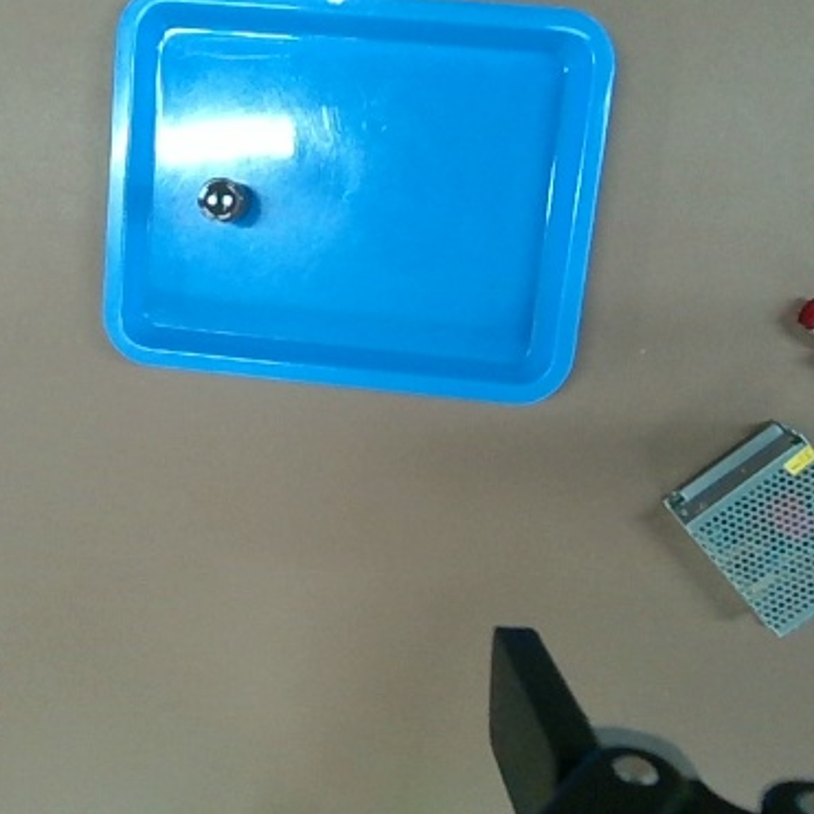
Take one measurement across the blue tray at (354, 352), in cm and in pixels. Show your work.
Actual span ≈ 33.7 cm
Edge pixels: (107, 163), (596, 212)
Span in pixels = √((596 - 107)² + (212 - 163)²) = 491 px
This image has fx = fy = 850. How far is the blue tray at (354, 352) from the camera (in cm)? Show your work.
Depth = focal length × actual span / span in pixels = 850 × 33.7 / 491 = 58.3 cm
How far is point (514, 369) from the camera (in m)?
0.606
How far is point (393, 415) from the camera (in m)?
0.633
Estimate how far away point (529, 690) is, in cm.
12.6
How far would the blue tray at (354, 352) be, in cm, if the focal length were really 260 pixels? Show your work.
Depth = focal length × actual span / span in pixels = 260 × 33.7 / 491 = 17.8 cm
